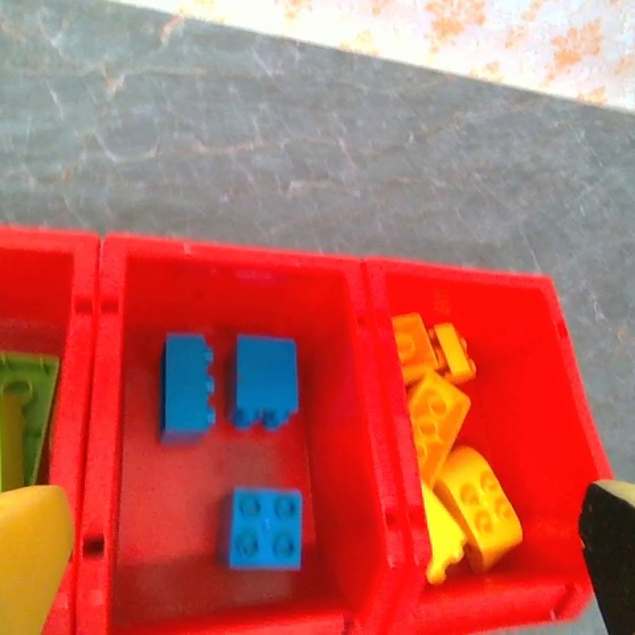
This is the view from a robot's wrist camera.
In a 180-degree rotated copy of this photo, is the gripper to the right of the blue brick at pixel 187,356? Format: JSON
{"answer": "no"}
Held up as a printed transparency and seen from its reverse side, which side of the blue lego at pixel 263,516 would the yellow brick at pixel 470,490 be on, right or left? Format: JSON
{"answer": "left"}
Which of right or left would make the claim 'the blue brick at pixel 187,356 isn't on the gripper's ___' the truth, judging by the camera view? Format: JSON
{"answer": "right"}
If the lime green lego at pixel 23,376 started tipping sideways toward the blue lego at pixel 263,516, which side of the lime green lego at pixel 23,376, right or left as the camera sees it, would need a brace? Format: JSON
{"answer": "right"}
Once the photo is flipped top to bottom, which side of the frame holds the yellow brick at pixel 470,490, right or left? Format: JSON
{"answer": "right"}
